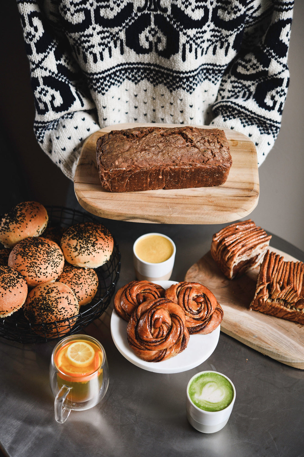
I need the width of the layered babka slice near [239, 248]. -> 10.9 centimetres
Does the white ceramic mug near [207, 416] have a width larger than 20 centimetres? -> no
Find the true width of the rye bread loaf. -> 10.9 centimetres
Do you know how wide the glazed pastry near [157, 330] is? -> 11.1 centimetres
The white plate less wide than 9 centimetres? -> no
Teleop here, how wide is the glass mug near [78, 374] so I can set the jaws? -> 9.9 centimetres
